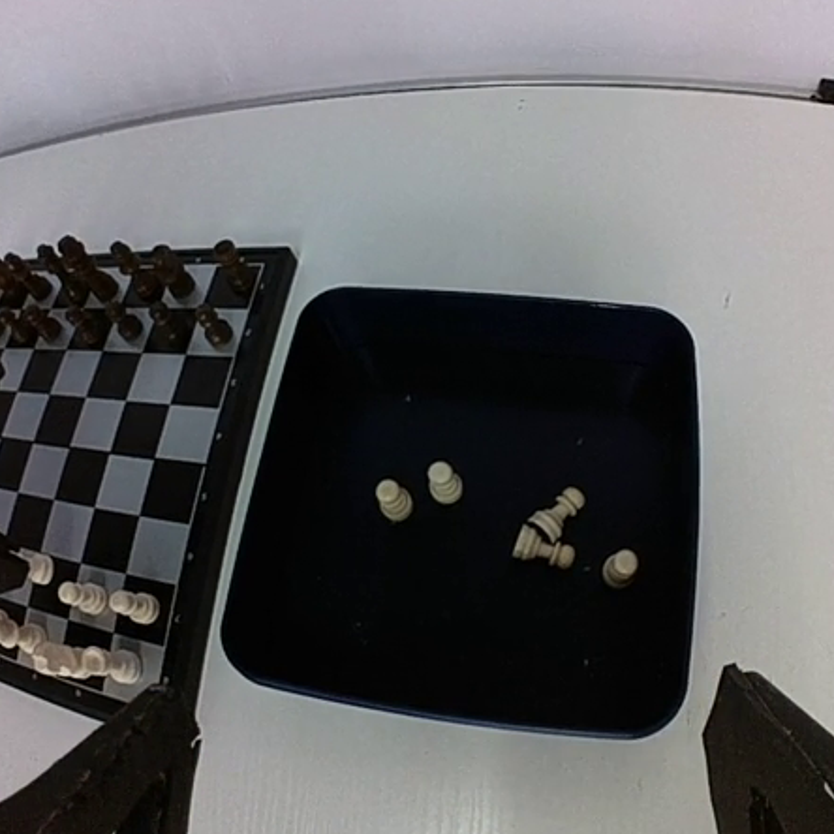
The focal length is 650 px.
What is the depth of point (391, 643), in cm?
28.1
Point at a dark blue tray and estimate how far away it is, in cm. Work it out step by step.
Location: (416, 617)
Edge pixels: (449, 718), (486, 295)
Apparent span = √((486 − 449)² + (718 − 295)²) = 425 px
Actual span ≈ 19.3 cm
Depth = focal length × actual span / apparent span = 650 × 19.3 / 425 = 29.5 cm
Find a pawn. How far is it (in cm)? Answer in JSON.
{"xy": [395, 498], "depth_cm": 28.9}
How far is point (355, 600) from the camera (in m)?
0.292
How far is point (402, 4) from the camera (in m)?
0.423
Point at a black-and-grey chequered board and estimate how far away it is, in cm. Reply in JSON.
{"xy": [102, 457], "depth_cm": 32.5}
